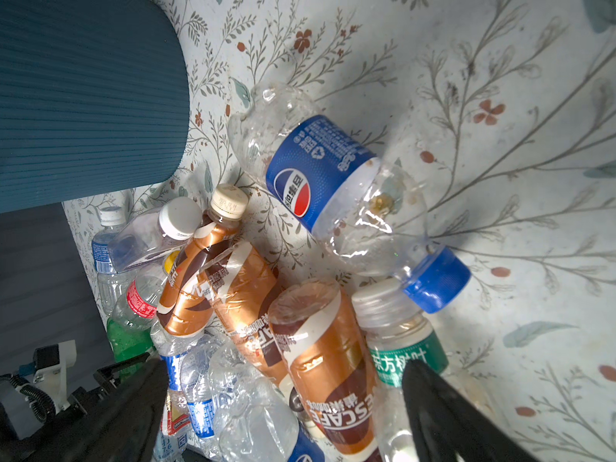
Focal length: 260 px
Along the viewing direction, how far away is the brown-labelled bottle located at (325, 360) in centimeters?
Roughly 16.2 centimetres from the viewpoint.
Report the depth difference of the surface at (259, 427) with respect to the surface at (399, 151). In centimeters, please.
The gap is 2.7 centimetres.
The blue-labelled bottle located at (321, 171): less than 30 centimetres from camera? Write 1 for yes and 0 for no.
1
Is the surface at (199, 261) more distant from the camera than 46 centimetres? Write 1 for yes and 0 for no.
0
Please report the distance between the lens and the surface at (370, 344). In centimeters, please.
It's 16.3 centimetres away.
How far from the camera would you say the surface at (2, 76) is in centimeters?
14.8 centimetres from the camera.
